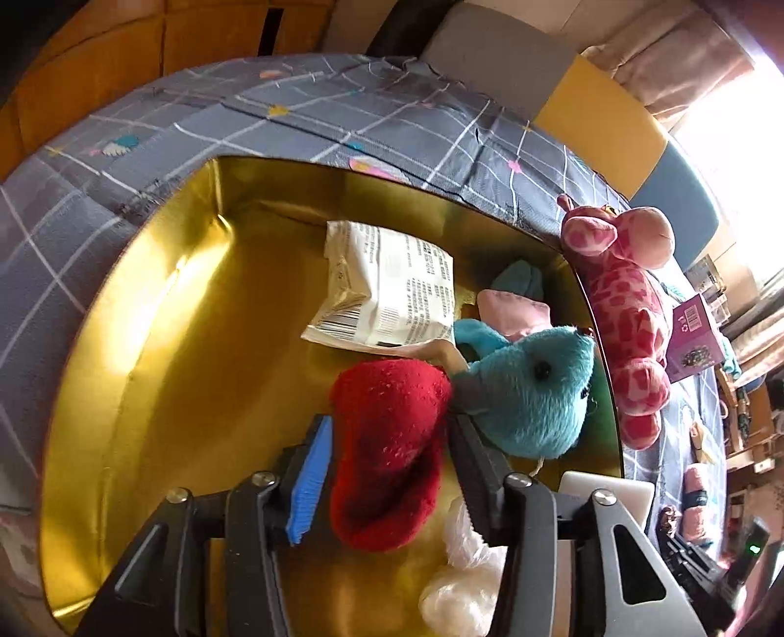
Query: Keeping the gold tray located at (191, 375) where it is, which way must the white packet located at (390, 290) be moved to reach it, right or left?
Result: Left.
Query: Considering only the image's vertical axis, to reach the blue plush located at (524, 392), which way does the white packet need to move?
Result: Down.
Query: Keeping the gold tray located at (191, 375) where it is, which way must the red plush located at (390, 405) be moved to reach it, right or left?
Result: Left.
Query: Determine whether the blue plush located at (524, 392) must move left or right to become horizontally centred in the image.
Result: Left.
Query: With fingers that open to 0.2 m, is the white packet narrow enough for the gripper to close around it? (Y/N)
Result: Y.
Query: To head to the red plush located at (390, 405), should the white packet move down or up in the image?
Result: Down.
